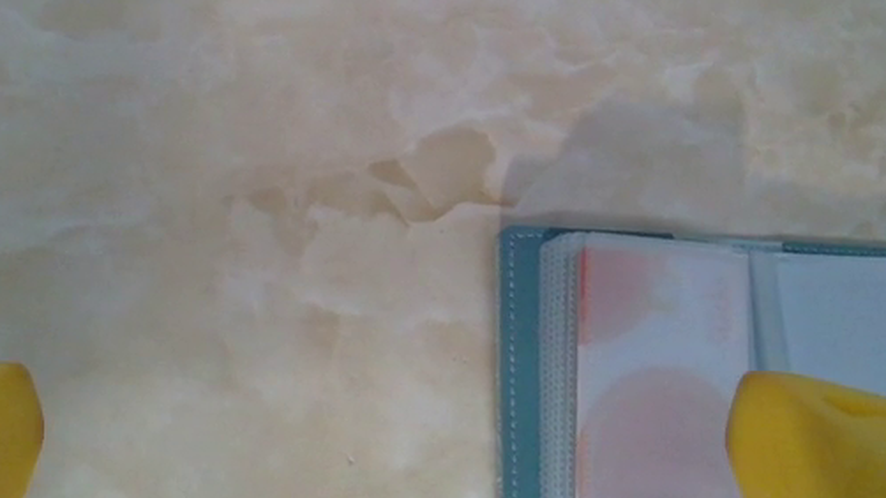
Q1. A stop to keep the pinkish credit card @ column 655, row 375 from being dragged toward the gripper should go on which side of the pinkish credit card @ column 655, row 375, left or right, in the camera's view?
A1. Left.

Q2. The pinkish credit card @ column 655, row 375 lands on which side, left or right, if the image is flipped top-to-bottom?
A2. Right.

